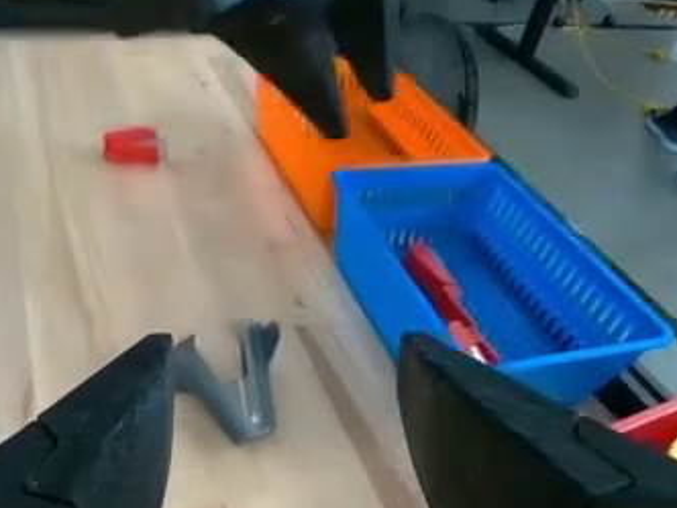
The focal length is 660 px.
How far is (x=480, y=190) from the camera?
1.389ft

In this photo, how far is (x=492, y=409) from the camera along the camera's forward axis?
0.264ft

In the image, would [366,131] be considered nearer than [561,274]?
No

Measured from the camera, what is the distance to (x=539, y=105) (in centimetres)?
299.5

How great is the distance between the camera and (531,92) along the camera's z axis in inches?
122.22

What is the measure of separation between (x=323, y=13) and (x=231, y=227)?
0.178 m

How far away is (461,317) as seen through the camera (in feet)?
1.207

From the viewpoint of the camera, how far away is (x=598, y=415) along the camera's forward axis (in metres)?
0.352

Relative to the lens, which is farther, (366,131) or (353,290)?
(366,131)

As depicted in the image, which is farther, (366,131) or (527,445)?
(366,131)

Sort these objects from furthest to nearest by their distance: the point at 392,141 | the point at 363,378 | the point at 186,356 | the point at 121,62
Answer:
the point at 121,62 → the point at 392,141 → the point at 363,378 → the point at 186,356

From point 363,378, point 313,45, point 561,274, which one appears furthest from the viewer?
point 561,274

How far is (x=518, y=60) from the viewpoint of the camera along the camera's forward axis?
11.044 feet

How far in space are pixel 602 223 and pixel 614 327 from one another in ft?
6.872

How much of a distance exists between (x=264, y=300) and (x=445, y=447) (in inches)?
11.06

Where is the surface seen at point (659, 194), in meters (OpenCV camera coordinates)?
(1.125, -0.213, 2.546)

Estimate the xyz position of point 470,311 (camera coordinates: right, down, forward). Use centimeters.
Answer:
(7.2, 3.2, 39.1)

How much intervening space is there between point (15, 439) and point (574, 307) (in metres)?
0.340

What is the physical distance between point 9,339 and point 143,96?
0.279 metres

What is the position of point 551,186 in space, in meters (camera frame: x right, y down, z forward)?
(0.730, -0.237, 2.449)

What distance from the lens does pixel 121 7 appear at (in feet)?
0.735

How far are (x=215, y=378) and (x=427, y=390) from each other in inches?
8.36

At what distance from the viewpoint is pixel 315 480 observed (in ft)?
0.935
